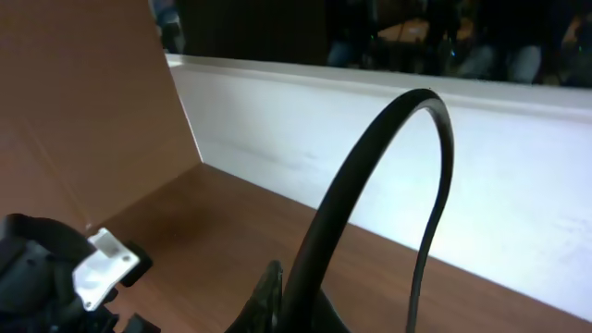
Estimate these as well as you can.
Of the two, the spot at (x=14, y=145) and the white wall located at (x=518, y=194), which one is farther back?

The spot at (x=14, y=145) is further away.

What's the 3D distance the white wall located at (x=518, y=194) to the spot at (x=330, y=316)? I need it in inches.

About 22.7 inches, straight-line.

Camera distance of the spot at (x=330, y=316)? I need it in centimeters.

About 6.1 centimeters.

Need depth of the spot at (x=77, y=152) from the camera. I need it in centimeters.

Depth: 82.0 centimeters.

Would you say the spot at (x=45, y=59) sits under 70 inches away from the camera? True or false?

True

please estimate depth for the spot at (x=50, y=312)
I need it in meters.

Maybe 0.264 meters.

